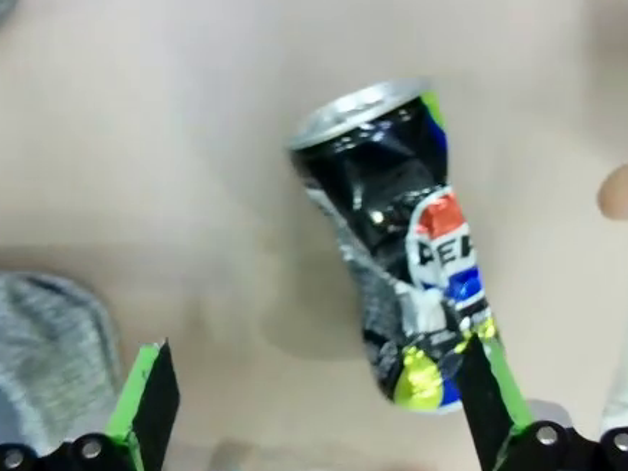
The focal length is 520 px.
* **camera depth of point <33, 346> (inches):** 5.7
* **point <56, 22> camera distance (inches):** 6.4
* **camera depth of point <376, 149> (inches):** 5.6
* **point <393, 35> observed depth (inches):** 7.2
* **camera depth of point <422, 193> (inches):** 5.8
